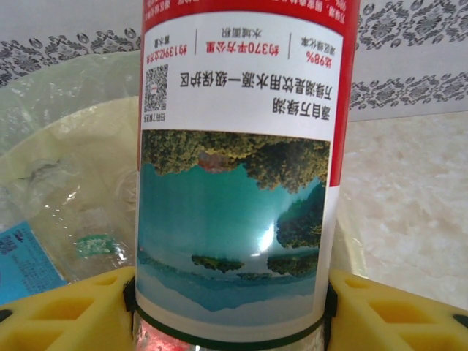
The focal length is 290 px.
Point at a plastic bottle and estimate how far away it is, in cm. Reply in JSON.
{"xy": [234, 183], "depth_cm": 6.3}
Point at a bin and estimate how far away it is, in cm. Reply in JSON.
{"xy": [66, 146], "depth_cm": 22.6}
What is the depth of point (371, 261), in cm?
44.3
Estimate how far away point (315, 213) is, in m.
0.069
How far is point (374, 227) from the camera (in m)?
0.466
